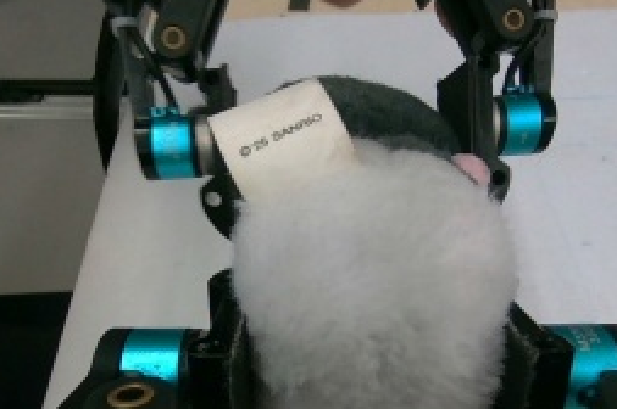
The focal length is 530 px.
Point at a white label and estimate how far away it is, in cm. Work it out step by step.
Position in the image: (284, 139)
Opposite edges: (227, 162), (340, 117)
Apparent size = √((340 − 227)² + (162 − 117)²) = 122 px
True size ≈ 2.3 cm
Distance = focal length × true size ÷ apparent size = 530 × 2.3 ÷ 122 = 10.0 cm
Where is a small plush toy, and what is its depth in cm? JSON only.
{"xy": [374, 266], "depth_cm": 7.8}
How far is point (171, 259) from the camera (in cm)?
32.5
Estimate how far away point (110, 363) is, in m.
0.078
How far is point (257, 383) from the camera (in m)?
0.084
